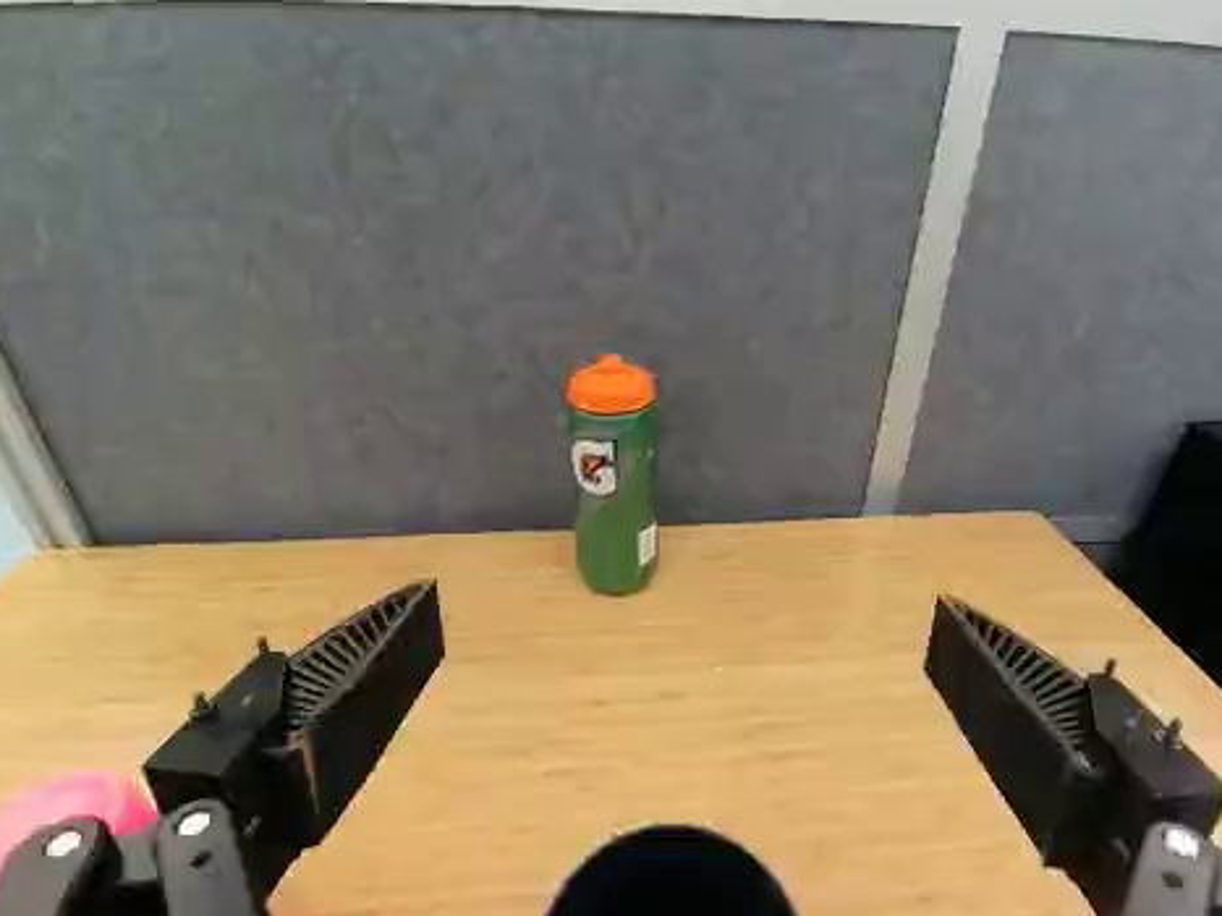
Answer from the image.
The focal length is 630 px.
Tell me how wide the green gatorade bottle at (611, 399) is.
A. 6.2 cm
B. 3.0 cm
A. 6.2 cm
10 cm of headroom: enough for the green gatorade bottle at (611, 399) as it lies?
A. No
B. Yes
A. No
